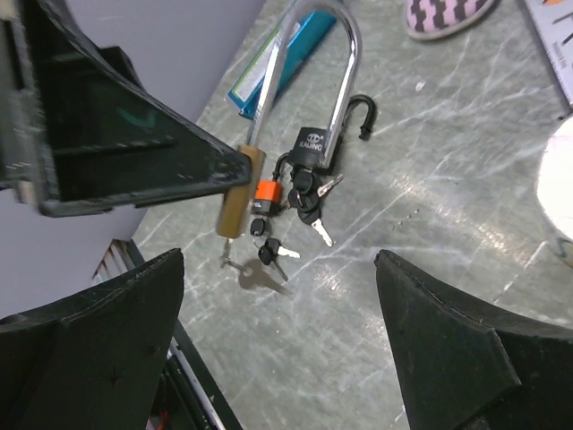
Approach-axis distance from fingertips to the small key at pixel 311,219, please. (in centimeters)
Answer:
Looking down the gripper's axis, the fingertips are behind the small key at pixel 311,219 by 17.7 cm.
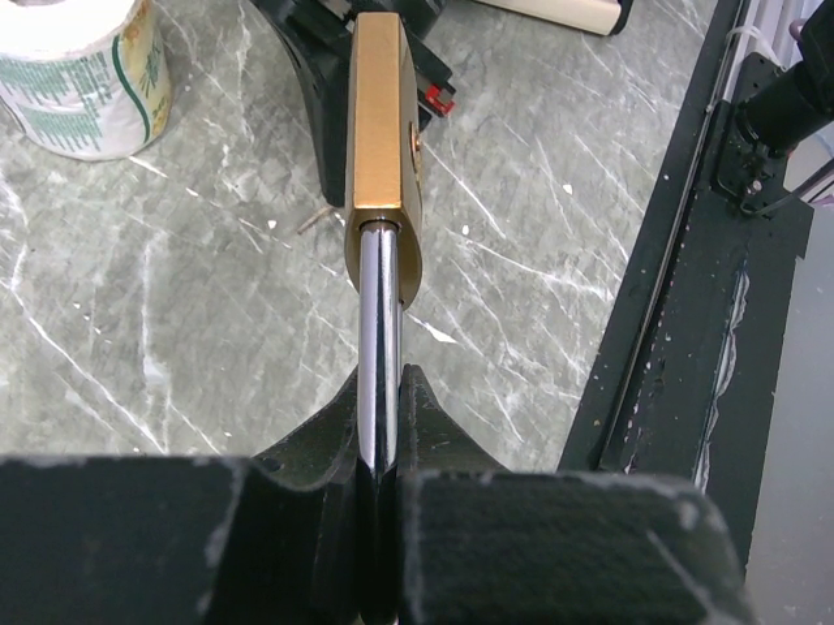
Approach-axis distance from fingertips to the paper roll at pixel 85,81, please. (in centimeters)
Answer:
Looking down the gripper's axis, the fingertips are behind the paper roll at pixel 85,81 by 18.7 cm.
